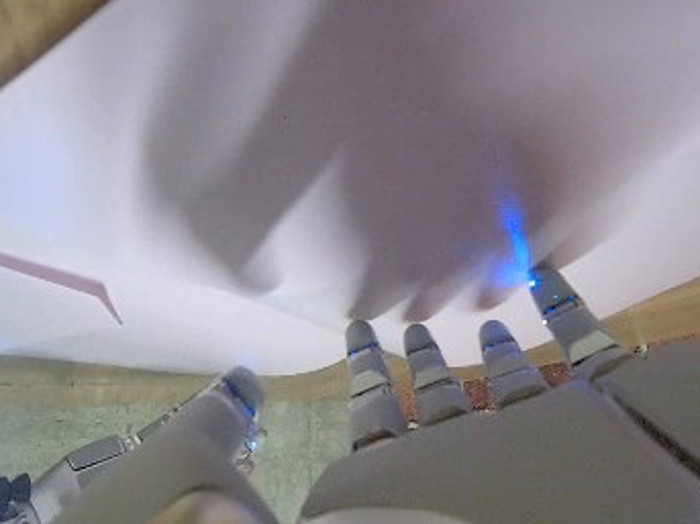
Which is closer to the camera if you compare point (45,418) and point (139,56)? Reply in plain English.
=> That would be point (139,56).
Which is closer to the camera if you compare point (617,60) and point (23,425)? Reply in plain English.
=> That would be point (617,60).
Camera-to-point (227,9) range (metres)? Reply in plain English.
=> Somewhere near 0.090 metres.
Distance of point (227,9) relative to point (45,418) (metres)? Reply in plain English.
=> My estimate is 0.772 metres.
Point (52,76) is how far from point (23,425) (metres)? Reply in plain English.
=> I'd say 0.741 metres.
